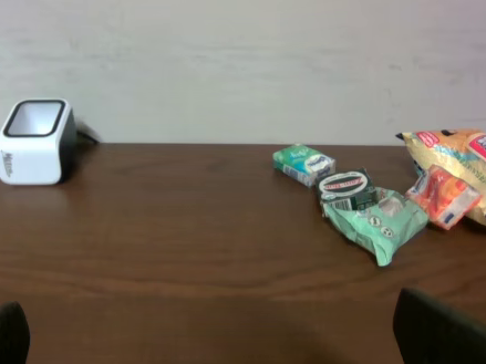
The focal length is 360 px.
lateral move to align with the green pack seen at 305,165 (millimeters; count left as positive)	-140
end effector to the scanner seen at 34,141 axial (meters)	0.373
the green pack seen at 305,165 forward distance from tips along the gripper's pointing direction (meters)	0.406
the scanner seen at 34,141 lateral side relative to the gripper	left
